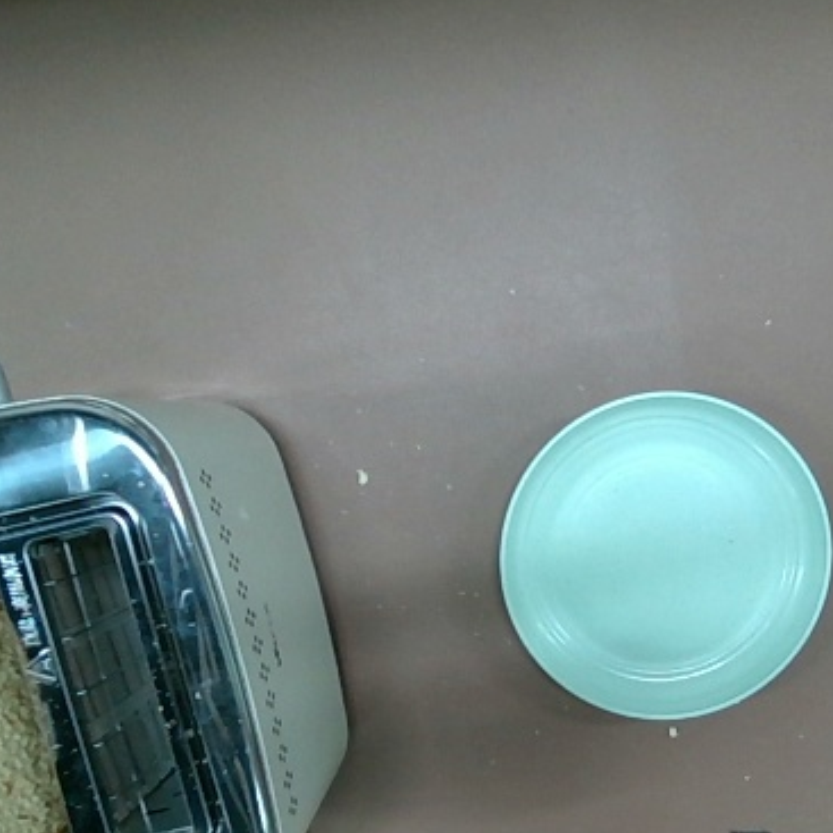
Of the right or left border of the picture, which does the toaster sit away from? Answer: Right.
Does dragging the toaster rightward take it away from the middle of the image? Answer: No.
Laying a cloth over one half of the frame, right or left, which half leaves the mint-green plate @ 668,536 uncovered? Answer: Left.
